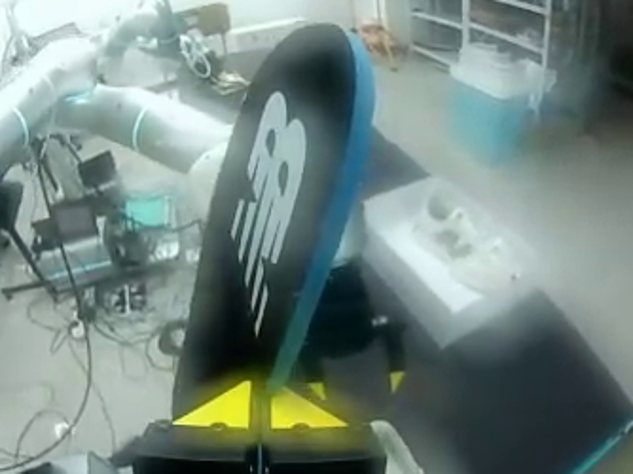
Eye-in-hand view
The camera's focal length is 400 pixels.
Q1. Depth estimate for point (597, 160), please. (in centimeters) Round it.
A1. About 273 cm.

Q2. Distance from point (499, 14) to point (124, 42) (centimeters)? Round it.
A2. Best guess: 353 cm.

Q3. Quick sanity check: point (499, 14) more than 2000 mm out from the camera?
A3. yes

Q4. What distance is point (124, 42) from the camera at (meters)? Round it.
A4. About 1.29 m from the camera.

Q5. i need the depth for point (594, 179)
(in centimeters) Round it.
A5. 253 cm from the camera.

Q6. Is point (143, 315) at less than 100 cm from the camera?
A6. no

